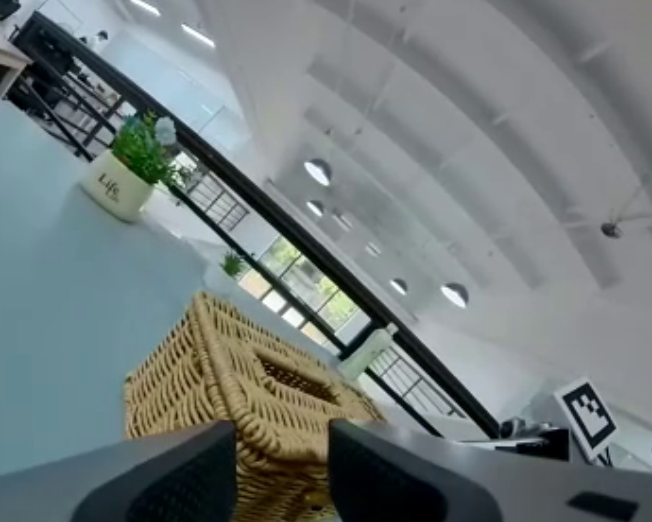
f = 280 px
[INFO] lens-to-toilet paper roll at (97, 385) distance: toilet paper roll not found
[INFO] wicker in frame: yes
